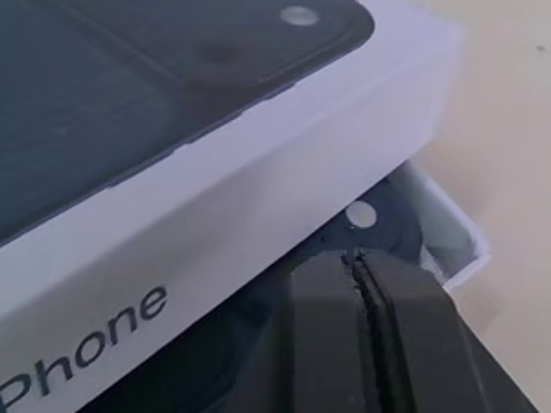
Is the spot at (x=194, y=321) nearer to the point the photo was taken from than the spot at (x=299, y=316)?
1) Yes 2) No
2
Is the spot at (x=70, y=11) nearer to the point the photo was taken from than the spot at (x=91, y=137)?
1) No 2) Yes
1
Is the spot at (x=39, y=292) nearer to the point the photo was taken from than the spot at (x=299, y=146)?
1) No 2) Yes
2
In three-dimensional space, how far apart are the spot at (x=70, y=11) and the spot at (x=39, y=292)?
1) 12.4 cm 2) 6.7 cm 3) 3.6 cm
2
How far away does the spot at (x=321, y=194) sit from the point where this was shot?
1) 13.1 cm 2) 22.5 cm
1
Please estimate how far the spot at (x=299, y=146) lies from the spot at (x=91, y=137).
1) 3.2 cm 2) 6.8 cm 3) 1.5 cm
1
